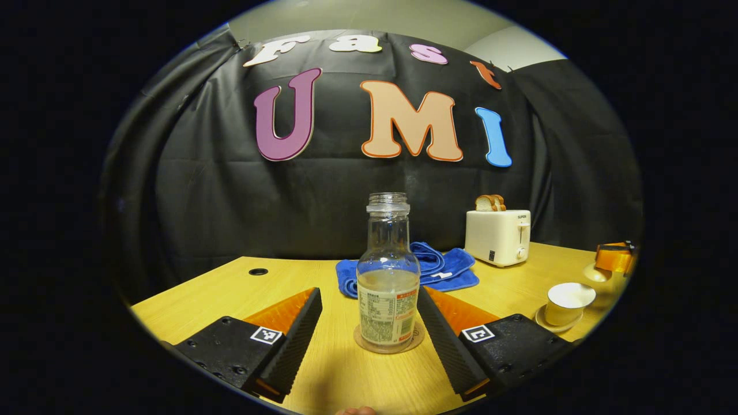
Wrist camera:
Which one's nearer, the surface at (x=447, y=338) or the surface at (x=269, y=133)?
The surface at (x=447, y=338).
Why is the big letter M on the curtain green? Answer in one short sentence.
The big letter M isn't green; it is a peach or tan colour.
Who is nearer to the camera, the surface at (x=404, y=182) or the surface at (x=503, y=305)?
The surface at (x=503, y=305).
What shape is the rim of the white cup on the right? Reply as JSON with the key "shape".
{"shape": "round"}
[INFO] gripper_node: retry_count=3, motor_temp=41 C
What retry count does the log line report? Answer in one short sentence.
The log line reports a retry count of 3.
Which of these is closer to the viewer: the round brown coaster at pixel (x=358, y=338) or the surface at (x=223, y=261)?
The round brown coaster at pixel (x=358, y=338).
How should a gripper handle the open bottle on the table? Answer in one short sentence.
Grip it gently around its body and keep it upright.
